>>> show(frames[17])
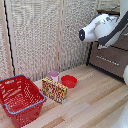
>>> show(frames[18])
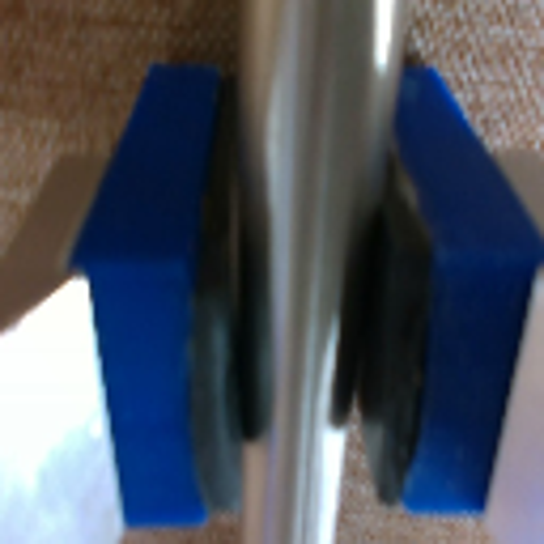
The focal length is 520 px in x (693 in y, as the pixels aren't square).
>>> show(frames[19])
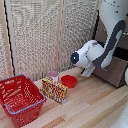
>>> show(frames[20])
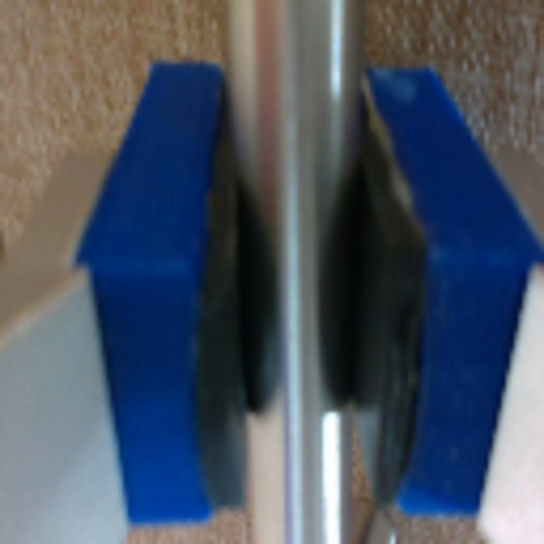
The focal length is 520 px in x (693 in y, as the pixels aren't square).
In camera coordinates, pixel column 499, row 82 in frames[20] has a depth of 21.7 cm.
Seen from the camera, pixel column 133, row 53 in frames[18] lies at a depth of 10.1 cm.
